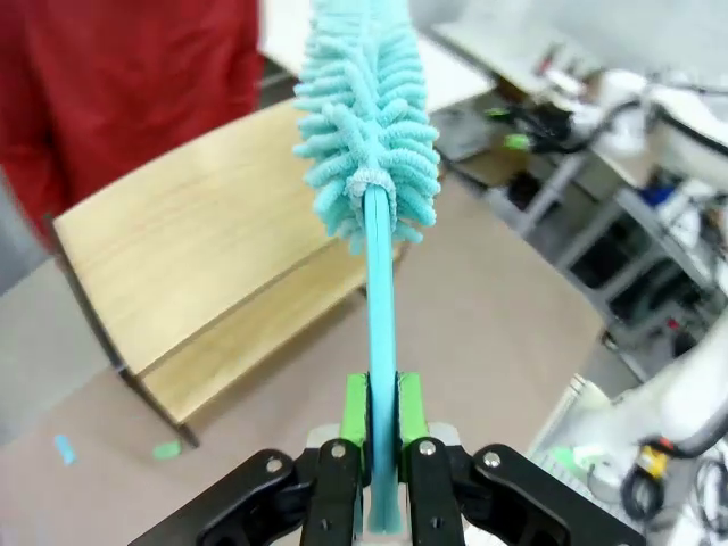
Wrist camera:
- Which is the closer of the two, the spot at [330, 112] or the spot at [282, 374]? Answer in a sentence.
- Looking at the spot at [330, 112] and the spot at [282, 374], what sits nearer the lens is the spot at [330, 112].
- How far apart, point to point, are the spot at [234, 50] and the spot at [623, 46]? [cm] Answer in a sentence.
- From the spot at [234, 50] to the spot at [623, 46] it is 303.0 centimetres.
- Which is nearer in depth, the spot at [234, 50] or the spot at [623, 46]? Answer in a sentence.
- The spot at [234, 50] and the spot at [623, 46] differ in depth, and the closer of them is the spot at [234, 50].
- What's the z-distance of the spot at [135, 158] from the camera? [cm] Answer in a sentence.
- The spot at [135, 158] is at a depth of 56.8 centimetres.
